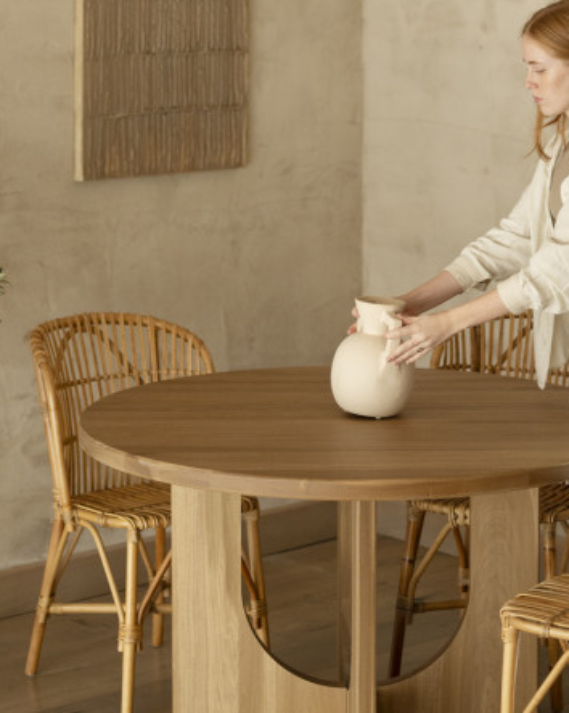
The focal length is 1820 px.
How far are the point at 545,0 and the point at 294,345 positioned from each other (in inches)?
54.1

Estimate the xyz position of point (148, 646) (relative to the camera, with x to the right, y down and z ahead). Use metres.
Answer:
(-0.37, 0.78, 4.97)

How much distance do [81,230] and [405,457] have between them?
6.25 feet

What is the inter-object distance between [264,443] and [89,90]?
175 centimetres

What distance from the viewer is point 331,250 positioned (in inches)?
235

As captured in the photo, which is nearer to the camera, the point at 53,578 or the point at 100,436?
the point at 100,436

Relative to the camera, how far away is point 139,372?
495cm

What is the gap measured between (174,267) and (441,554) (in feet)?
4.21

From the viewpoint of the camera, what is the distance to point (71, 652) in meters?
4.89

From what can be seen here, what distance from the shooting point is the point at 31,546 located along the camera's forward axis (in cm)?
526

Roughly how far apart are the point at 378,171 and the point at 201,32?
84cm

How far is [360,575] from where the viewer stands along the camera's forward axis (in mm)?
3790

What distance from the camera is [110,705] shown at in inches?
178

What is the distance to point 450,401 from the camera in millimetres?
4195

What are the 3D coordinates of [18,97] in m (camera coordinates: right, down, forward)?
(-0.74, -0.72, 5.03)

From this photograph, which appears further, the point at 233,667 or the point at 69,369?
the point at 69,369

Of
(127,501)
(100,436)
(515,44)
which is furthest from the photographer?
(515,44)

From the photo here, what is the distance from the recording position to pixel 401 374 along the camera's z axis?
3941 millimetres

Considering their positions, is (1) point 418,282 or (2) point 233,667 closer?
(2) point 233,667

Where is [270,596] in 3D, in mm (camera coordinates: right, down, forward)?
(-40, 702, 5426)

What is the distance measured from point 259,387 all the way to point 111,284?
1.16 m

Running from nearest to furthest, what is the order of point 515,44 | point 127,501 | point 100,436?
point 100,436 → point 127,501 → point 515,44

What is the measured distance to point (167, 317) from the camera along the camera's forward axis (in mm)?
5510
